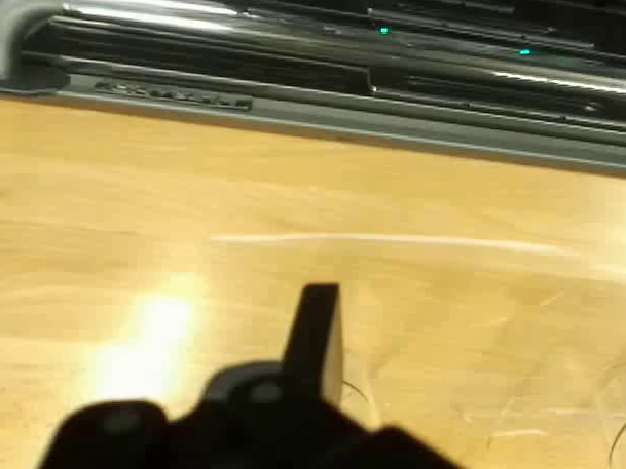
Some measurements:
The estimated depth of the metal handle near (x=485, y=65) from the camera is 467 millimetres.
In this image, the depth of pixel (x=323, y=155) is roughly 456 millimetres.
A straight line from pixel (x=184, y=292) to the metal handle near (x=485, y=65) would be 241 millimetres long.
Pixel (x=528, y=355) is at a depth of 514 millimetres.
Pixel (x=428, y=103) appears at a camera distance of 472 millimetres.
